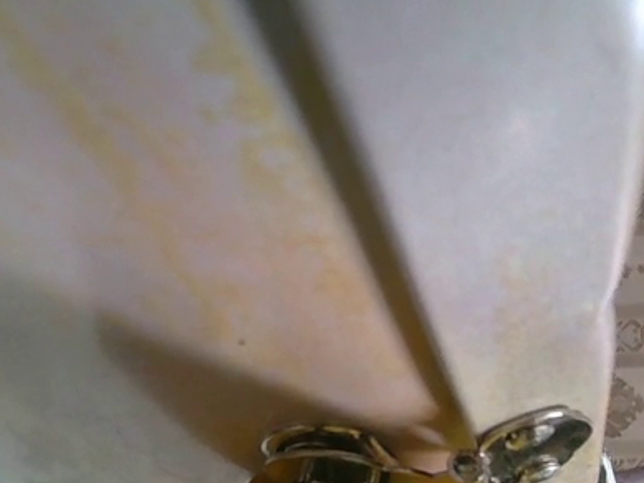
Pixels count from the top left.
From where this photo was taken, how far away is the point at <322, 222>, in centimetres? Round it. approx. 5 centimetres
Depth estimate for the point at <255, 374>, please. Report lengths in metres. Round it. approx. 0.06 metres
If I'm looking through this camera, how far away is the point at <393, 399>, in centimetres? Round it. approx. 6 centimetres
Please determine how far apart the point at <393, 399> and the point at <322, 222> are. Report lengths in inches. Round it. approx. 1 inch
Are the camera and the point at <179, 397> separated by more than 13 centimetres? no
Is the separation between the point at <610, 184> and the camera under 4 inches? yes
